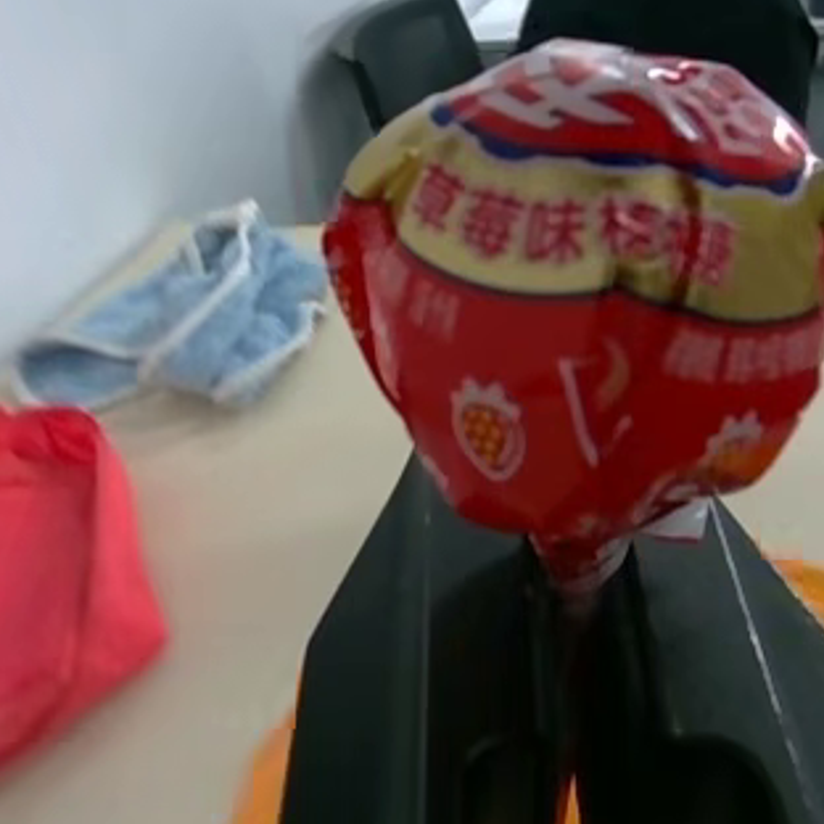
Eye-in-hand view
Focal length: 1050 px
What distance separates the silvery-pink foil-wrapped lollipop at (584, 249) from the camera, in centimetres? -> ~5.8 centimetres
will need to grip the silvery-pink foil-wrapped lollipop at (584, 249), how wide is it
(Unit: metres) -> ~0.030 metres
